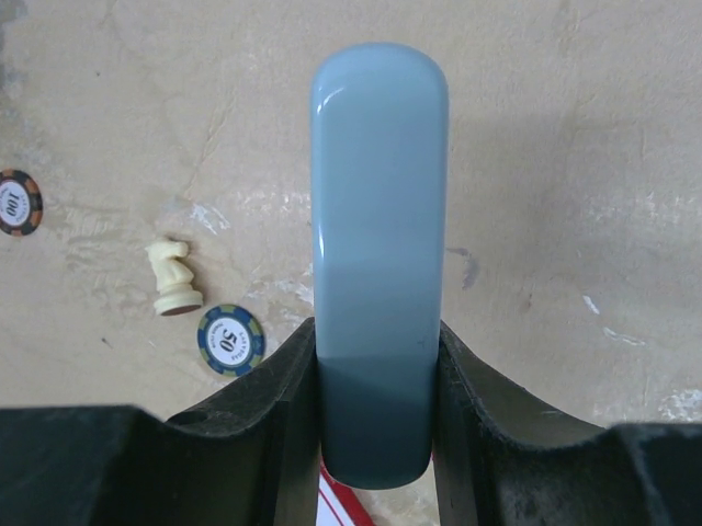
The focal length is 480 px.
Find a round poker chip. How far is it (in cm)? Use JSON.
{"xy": [15, 202], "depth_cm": 28.1}
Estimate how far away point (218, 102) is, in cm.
23.9
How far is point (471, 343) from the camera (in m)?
0.222
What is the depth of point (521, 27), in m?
0.197
